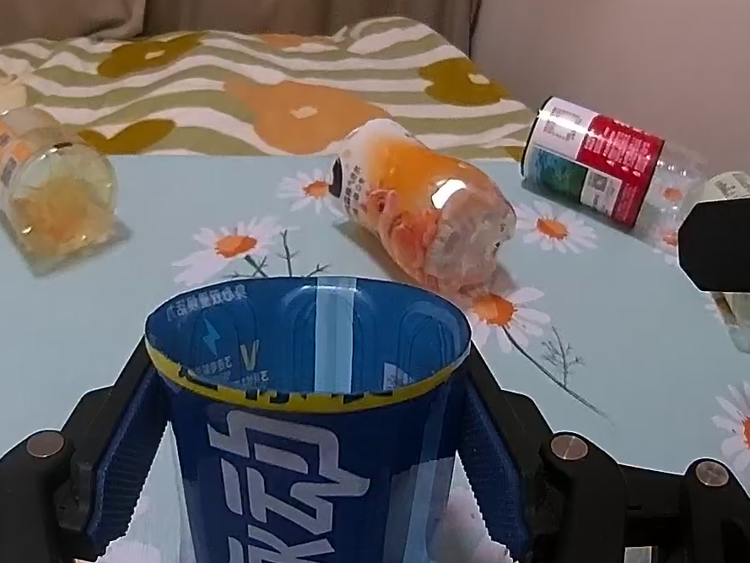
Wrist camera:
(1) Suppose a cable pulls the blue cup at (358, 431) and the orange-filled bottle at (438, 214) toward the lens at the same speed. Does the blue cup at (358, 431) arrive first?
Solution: yes
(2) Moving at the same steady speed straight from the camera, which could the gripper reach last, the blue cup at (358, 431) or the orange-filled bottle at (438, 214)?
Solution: the orange-filled bottle
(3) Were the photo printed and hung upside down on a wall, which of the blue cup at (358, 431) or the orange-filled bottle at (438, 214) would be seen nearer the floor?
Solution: the orange-filled bottle
